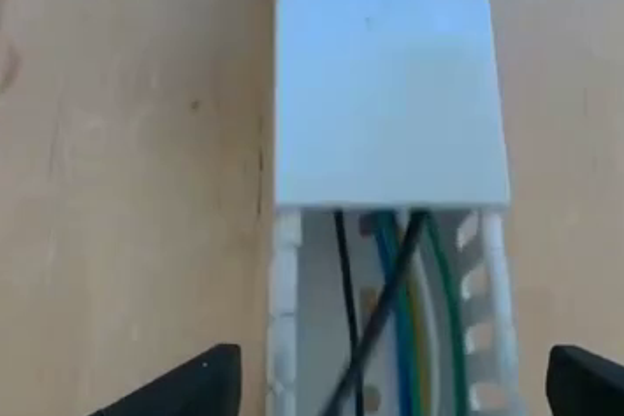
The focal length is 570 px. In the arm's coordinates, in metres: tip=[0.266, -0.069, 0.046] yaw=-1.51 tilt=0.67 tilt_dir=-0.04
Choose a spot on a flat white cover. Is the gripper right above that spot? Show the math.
Flat white cover: pixel (391, 81)
Where the gripper would land: (349, 394)
Error right in the picture ≈ 0.005 m
Error up in the picture ≈ 0.063 m
Picture right, in the arm's axes = (cos(yaw), sin(yaw)) = (cos(-1.51), sin(-1.51)) = (0.061, -0.998)
Picture up, in the arm's axes = (-sin(yaw), cos(yaw)) = (0.998, 0.061)
Move = error right * picture right + error up * picture up = 0.005 * (0.061, -0.998) + 0.063 * (0.998, 0.061) = (0.063, -0.001) m
Target = tip + move = (0.266, -0.069) + (0.063, -0.001) = (0.329, -0.070) m
Distance to move = sqrt(0.063^2 + (-0.001)^2) = 0.063 m
Lined up (within 0.02 m)? 0.063 >= 0.02, so no
